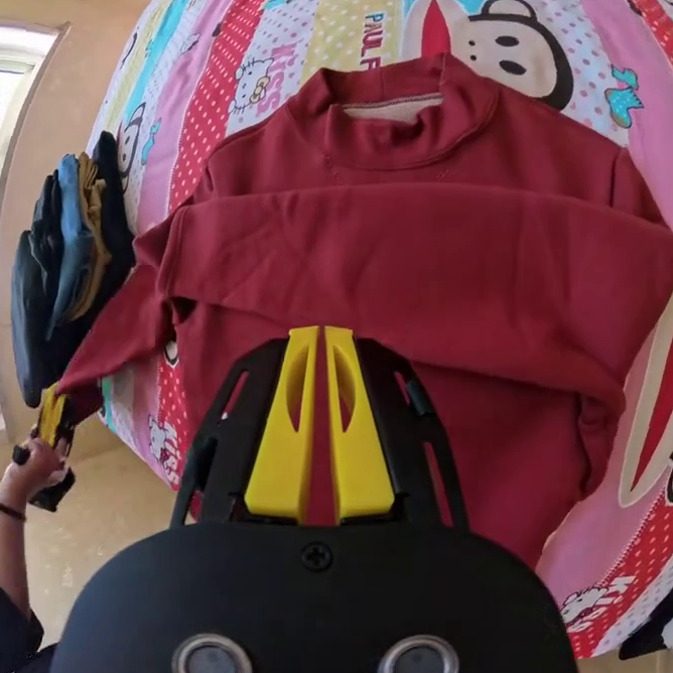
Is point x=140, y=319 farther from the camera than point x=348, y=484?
Yes.

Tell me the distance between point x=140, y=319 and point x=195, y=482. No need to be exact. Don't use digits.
Thirty-eight centimetres.

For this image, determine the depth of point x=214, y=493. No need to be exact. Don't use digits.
Six centimetres.

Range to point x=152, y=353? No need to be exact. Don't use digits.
Thirty-five centimetres.

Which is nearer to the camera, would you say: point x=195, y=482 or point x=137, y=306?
Point x=195, y=482.

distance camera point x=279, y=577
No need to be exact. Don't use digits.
Four centimetres.

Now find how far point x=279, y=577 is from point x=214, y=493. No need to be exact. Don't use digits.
Three centimetres.

